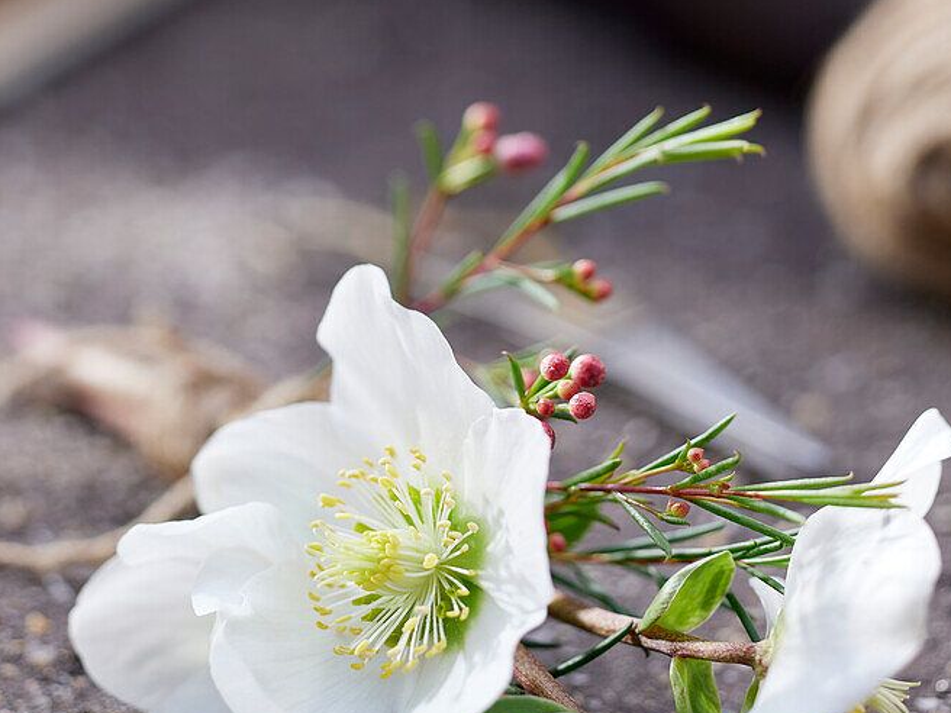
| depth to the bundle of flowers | 0.402 m. |
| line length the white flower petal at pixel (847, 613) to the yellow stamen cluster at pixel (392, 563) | 0.076 m. |
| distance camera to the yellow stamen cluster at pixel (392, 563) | 0.407 m. |
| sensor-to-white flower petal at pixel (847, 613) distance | 0.379 m. |
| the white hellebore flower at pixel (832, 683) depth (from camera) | 0.374 m. |
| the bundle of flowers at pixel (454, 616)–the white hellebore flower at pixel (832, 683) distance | 0.065 m. |
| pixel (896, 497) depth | 0.391 m. |
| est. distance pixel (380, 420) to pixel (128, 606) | 0.054 m. |
